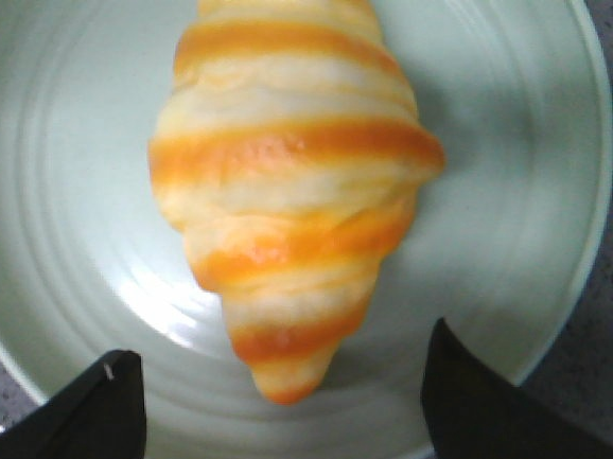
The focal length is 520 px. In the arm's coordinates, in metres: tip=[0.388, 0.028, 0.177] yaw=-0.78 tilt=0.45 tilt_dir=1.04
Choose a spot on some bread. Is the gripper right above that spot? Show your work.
Bread: at (293, 154)
Where the gripper would land: (295, 365)
Error right in the picture ≈ 0.003 m
Error up in the picture ≈ 0.054 m
Picture right, in the arm's axes = (cos(yaw), sin(yaw)) = (cos(-0.78), sin(-0.78)) = (0.711, -0.703)
Picture up, in the arm's axes = (-sin(yaw), cos(yaw)) = (0.703, 0.711)
Move = error right · picture right + error up · picture up = 0.003 · (0.711, -0.703) + 0.054 · (0.703, 0.711) = (0.040, 0.036) m
Target = tip + move = (0.388, 0.028) + (0.040, 0.036) = (0.428, 0.064) m
Distance to move = √(0.040² + 0.036²) = 0.054 m
Lined up (within 0.02 m)? 0.054 ≥ 0.02, so no
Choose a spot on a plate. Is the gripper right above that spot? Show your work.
Plate: at (69, 264)
Where the gripper would land: (295, 365)
Error right in the picture ≈ -0.078 m
Error up in the picture ≈ 0.031 m
Picture right, in the arm's axes = (cos(yaw), sin(yaw)) = (cos(-0.78), sin(-0.78)) = (0.711, -0.703)
Picture up, in the arm's axes = (-sin(yaw), cos(yaw)) = (0.703, 0.711)
Move = error right · picture right + error up · picture up = -0.078 · (0.711, -0.703) + 0.031 · (0.703, 0.711) = (-0.034, 0.077) m
Target = tip + move = (0.388, 0.028) + (-0.034, 0.077) = (0.354, 0.105) m
Distance to move = √((-0.034)² + 0.077²) = 0.084 m
Lined up (within 0.02 m)? 0.084 ≥ 0.02, so no
